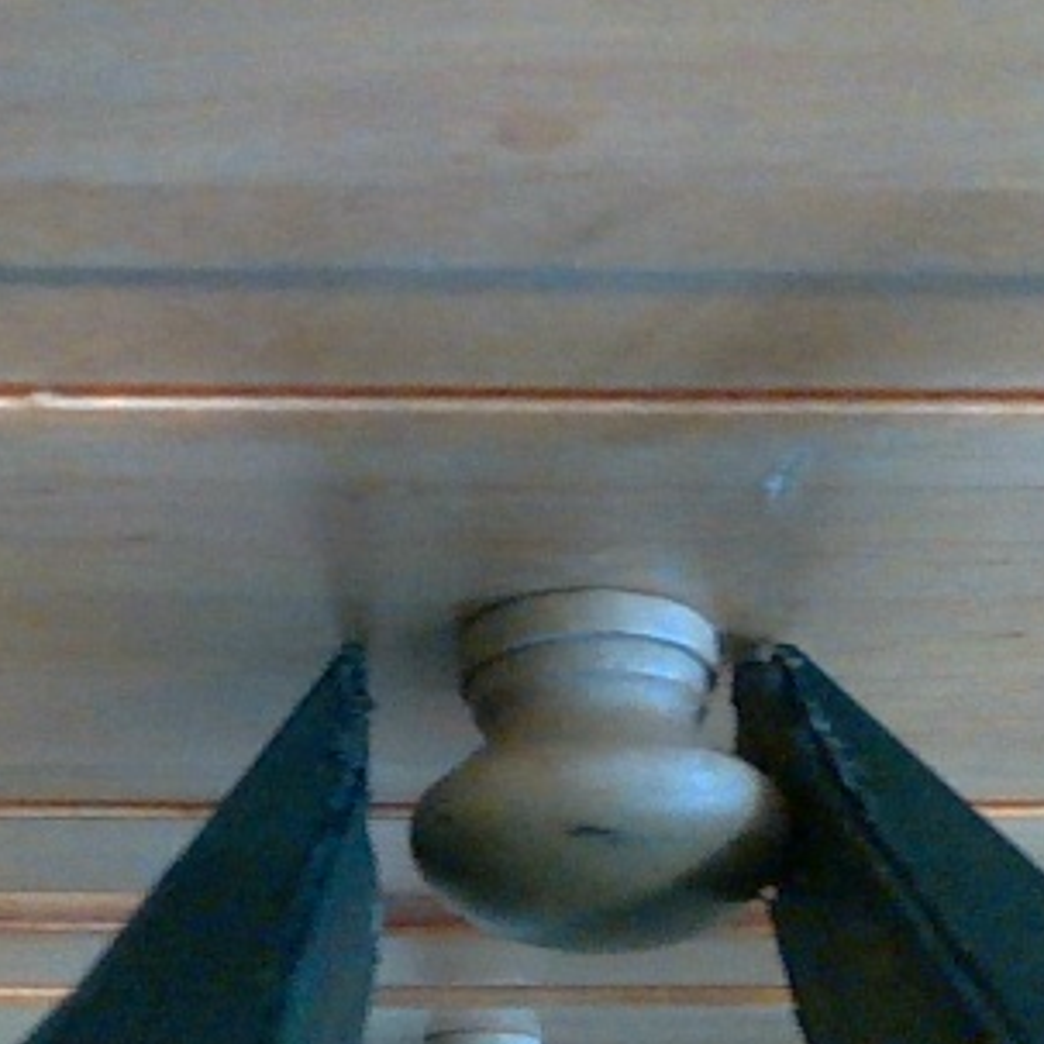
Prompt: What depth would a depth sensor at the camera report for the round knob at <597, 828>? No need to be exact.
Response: 3 inches

